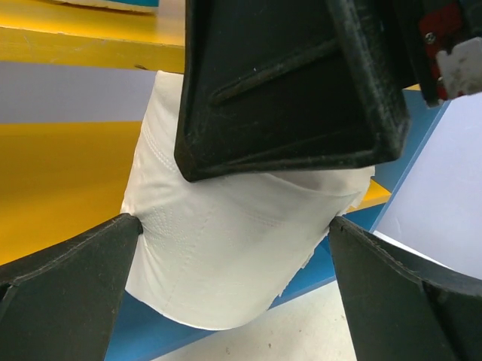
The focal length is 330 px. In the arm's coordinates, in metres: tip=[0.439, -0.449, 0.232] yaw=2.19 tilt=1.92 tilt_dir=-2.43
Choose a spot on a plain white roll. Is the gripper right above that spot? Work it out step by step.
Plain white roll: at (236, 227)
Where the gripper would land: (200, 329)
Offset right in the image ≈ 0.000 m
Offset up in the image ≈ -0.019 m (measured parallel to the ground, though from here the point appears above the landing spot)
Image right, in the arm's axes = (cos(yaw), sin(yaw)) = (cos(2.19), sin(2.19)) = (-0.580, 0.814)
Image up, in the arm's axes = (-sin(yaw), cos(yaw)) = (-0.814, -0.580)
Move = offset right × image right + offset up × image up = 0.000 × (-0.580, 0.814) + (-0.019) × (-0.814, -0.580) = (0.015, 0.011) m
Goal = tip + move = (0.439, -0.449) + (0.015, 0.011) = (0.454, -0.438) m
Distance to move = √(0.015² + 0.011²) = 0.019 m
Lined up (within 0.02 m)? 0.019 < 0.02, so yes
